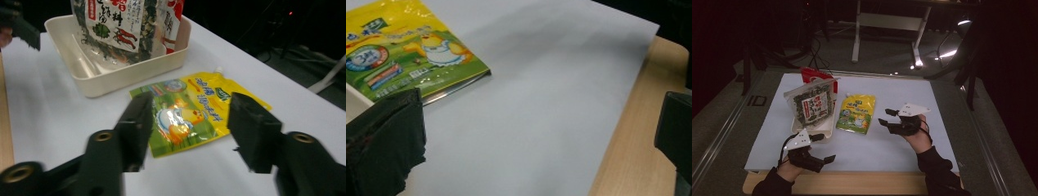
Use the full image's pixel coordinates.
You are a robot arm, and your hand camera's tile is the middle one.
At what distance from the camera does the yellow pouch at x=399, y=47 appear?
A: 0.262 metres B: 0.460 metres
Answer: A
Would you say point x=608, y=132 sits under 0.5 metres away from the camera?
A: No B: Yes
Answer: B
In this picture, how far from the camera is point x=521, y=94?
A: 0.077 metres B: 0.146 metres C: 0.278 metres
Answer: C
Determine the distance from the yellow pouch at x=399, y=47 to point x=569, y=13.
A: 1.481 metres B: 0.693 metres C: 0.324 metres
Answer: C
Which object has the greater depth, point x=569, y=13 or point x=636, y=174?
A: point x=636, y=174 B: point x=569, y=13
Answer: B
